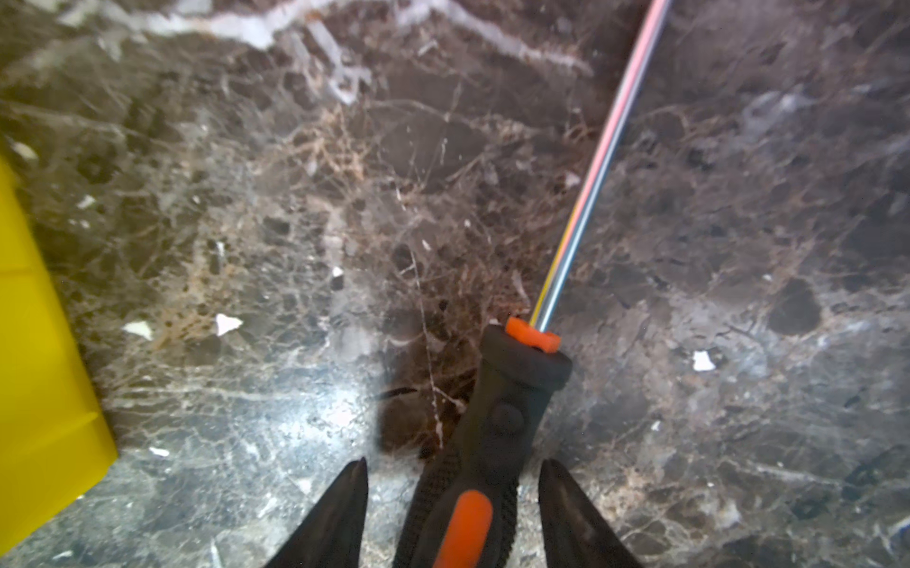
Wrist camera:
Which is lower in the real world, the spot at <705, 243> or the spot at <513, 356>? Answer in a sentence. It's the spot at <705, 243>.
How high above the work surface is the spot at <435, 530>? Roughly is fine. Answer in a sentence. Its height is 27 millimetres.
